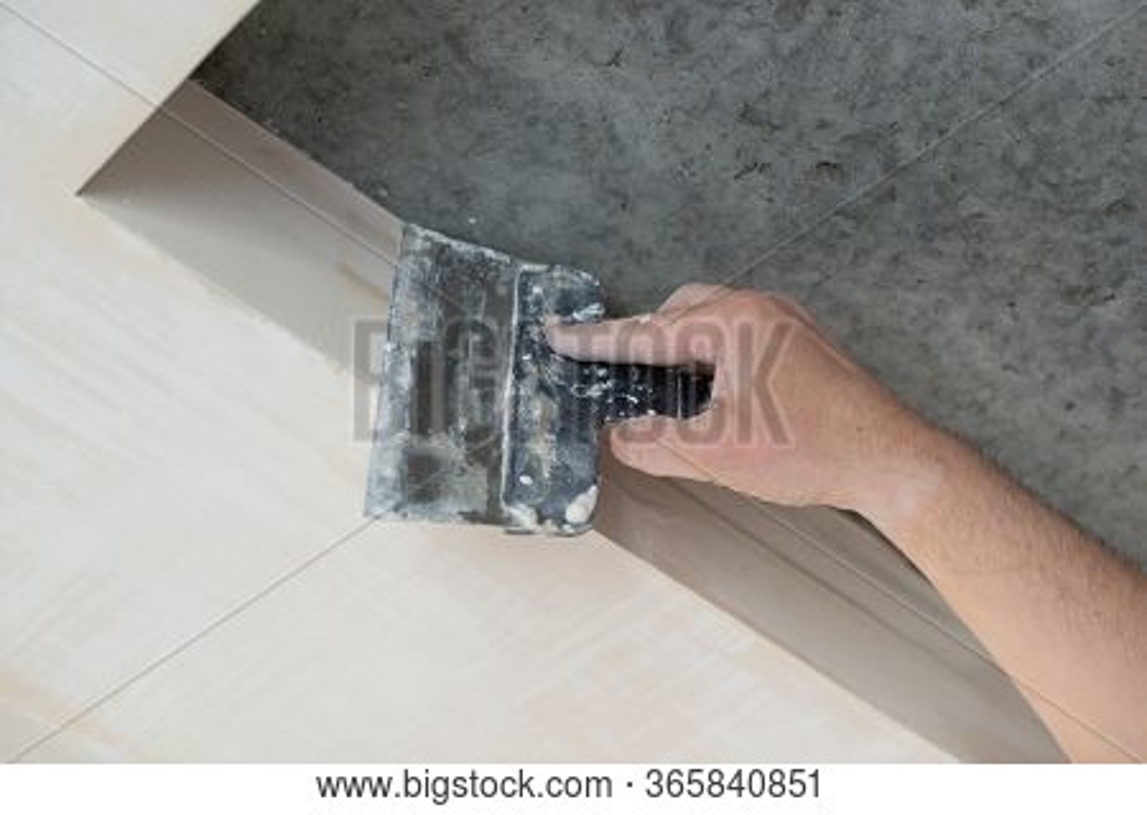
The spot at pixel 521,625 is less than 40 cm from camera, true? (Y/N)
N
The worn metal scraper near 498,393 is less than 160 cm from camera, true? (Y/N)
Y
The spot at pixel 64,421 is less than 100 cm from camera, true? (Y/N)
Y
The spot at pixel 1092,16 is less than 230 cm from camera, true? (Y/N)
Y
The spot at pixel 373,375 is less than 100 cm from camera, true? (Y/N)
Y
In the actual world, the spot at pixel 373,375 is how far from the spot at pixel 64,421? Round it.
Best guess: 13 cm.
